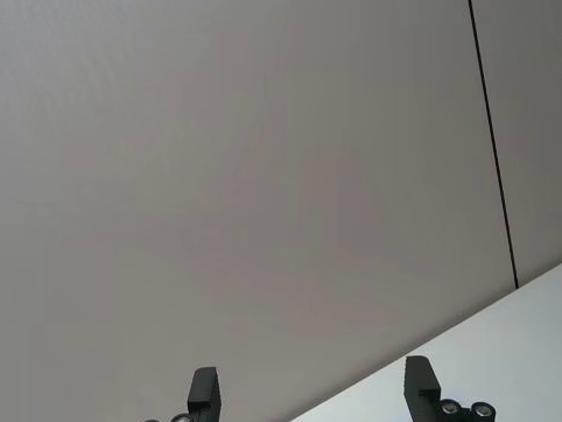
Q: I want to know how far point x=197, y=99 is from the camera.
Options: 578mm | 352mm
A: 352mm
Q: Estimate the camera's range to point x=114, y=352.
Options: 630mm | 345mm | 189mm
A: 345mm
Q: how much farther is point x=490, y=129 compared to point x=243, y=240
Options: 100mm | 474mm | 168mm | 282mm
A: 100mm
Q: Find the distance between point x=79, y=114 and the camera.
Options: 606mm | 320mm
A: 320mm
